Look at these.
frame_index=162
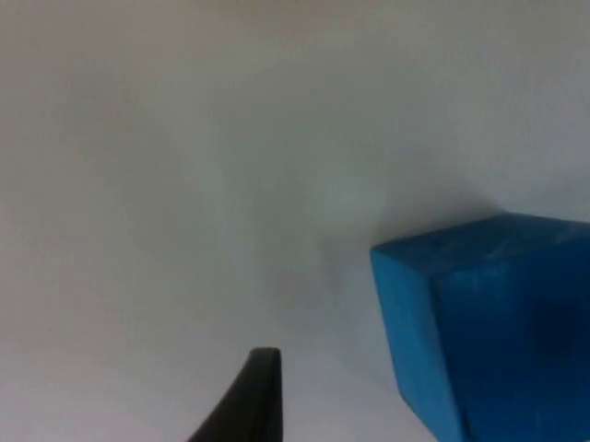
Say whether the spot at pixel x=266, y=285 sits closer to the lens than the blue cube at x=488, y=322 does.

no

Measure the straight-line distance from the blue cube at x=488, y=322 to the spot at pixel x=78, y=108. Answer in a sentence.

The direct distance between the blue cube at x=488, y=322 and the spot at pixel x=78, y=108 works out to 123 mm.

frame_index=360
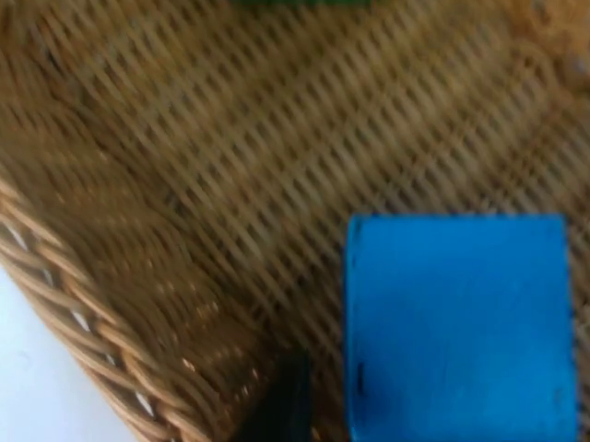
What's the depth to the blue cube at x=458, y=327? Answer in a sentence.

The estimated depth of the blue cube at x=458, y=327 from the camera is 127 mm.

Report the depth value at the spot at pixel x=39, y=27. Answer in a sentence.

Relative to the camera, the spot at pixel x=39, y=27 sits at a depth of 198 mm.

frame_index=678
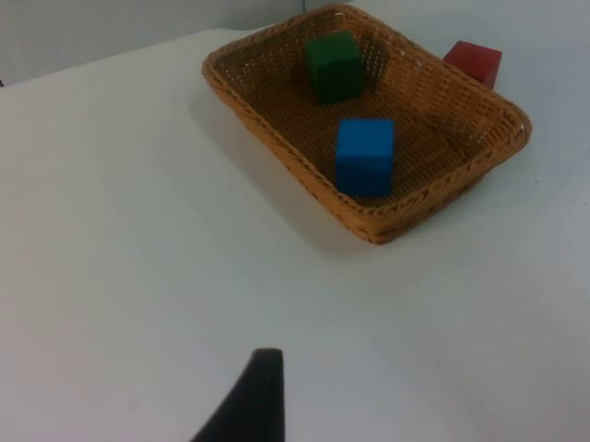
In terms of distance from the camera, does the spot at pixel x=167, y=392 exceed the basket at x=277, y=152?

no

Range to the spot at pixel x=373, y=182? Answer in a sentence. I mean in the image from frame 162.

In camera coordinates, the spot at pixel x=373, y=182 has a depth of 174 mm.

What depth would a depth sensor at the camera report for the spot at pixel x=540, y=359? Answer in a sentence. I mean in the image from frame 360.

The scene depth at the spot at pixel x=540, y=359 is 124 mm.

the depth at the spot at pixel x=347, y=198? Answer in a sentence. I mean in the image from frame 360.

The z-distance from the camera to the spot at pixel x=347, y=198 is 185 mm.

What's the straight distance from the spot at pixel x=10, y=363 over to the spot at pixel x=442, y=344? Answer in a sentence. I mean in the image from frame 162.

The distance from the spot at pixel x=10, y=363 to the spot at pixel x=442, y=344 is 121 mm.

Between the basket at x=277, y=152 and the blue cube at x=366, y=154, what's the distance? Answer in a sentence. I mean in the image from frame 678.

The 3D distance between the basket at x=277, y=152 and the blue cube at x=366, y=154 comes to 78 mm.

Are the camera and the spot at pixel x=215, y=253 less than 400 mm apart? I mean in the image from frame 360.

yes

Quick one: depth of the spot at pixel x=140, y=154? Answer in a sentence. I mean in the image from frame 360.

The spot at pixel x=140, y=154 lies at roughly 191 mm from the camera.

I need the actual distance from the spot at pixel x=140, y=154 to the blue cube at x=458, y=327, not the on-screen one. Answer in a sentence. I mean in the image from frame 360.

A string stretched from the spot at pixel x=140, y=154 to the blue cube at x=458, y=327 would measure 120 mm.

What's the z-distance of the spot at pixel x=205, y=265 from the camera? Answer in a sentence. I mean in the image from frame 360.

Relative to the camera, the spot at pixel x=205, y=265 sits at a depth of 183 mm.

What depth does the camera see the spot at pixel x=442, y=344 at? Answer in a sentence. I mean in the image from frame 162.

Looking through the camera, the spot at pixel x=442, y=344 is about 129 mm away.

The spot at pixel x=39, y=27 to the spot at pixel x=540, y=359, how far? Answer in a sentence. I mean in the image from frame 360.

The segment joining the spot at pixel x=39, y=27 and the spot at pixel x=540, y=359 has a length of 188 mm.

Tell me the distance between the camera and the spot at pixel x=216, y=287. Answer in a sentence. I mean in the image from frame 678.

Along the camera's viewing axis, the spot at pixel x=216, y=287 is 479 mm out.

